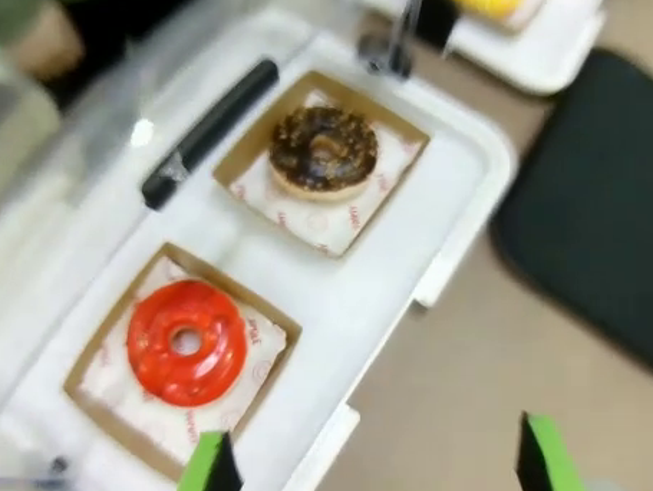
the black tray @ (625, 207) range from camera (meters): 0.468
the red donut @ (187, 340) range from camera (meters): 0.371
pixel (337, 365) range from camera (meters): 0.393
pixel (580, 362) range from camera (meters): 0.406
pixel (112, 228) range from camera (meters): 0.223
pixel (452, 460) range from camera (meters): 0.373
